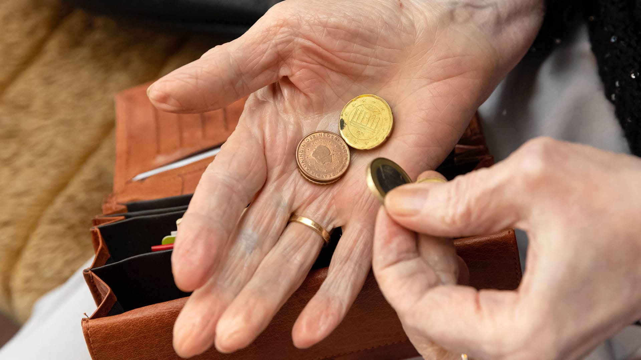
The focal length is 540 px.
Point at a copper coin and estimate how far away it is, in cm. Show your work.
Location: (322, 157)
Edge pixels: (298, 143), (346, 170)
Size in the image = sqrt((346 - 298)^2 + (170 - 143)^2) = 55 px
Actual size: about 2.3 cm
Depth = focal length * actual size / size in the image = 540 * 2.3 / 55 = 22.6 cm
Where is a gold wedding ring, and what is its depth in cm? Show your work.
Location: (311, 226)
Edge pixels: (291, 214), (329, 237)
Size in the image = sqrt((329 - 291)^2 + (237 - 214)^2) = 44 px
Actual size: about 1.7 cm
Depth = focal length * actual size / size in the image = 540 * 1.7 / 44 = 20.9 cm
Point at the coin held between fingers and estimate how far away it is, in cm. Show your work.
Location: (384, 177)
Edge pixels: (367, 184), (404, 170)
Size in the image = sqrt((404 - 367)^2 + (184 - 170)^2) = 40 px
Actual size: about 1.3 cm
Depth = focal length * actual size / size in the image = 540 * 1.3 / 40 = 17.6 cm
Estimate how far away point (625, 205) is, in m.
0.154
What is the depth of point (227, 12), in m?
0.312
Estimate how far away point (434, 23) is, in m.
0.249
